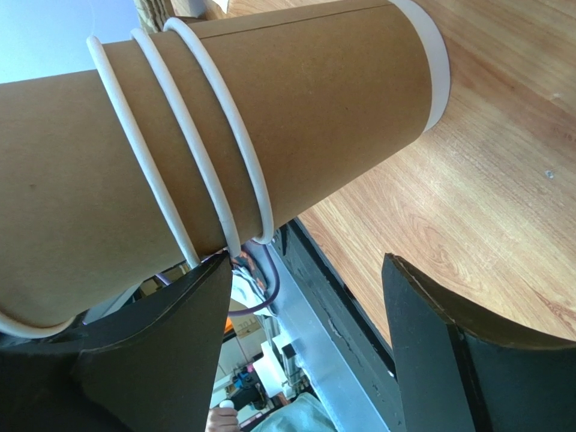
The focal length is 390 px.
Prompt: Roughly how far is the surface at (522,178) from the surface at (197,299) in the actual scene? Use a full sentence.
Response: A string stretched from the surface at (522,178) to the surface at (197,299) would measure 0.123 m.

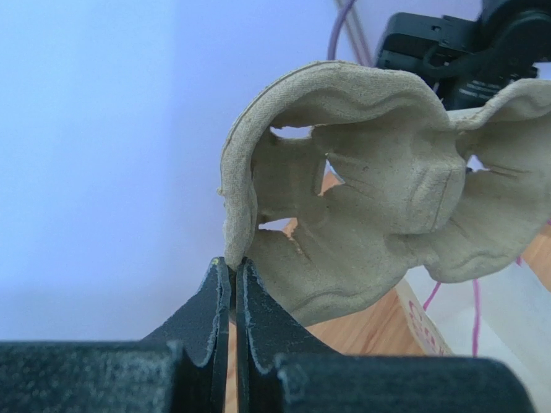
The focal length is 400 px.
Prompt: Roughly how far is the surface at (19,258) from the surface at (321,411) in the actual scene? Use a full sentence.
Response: A string stretched from the surface at (19,258) to the surface at (321,411) would measure 0.706 m.

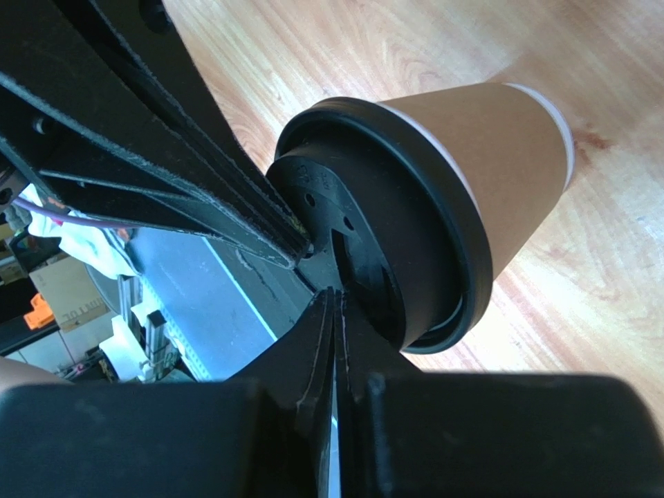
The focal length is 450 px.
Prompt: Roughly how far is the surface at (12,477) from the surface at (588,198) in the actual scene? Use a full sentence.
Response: A string stretched from the surface at (12,477) to the surface at (588,198) would measure 0.200 m.

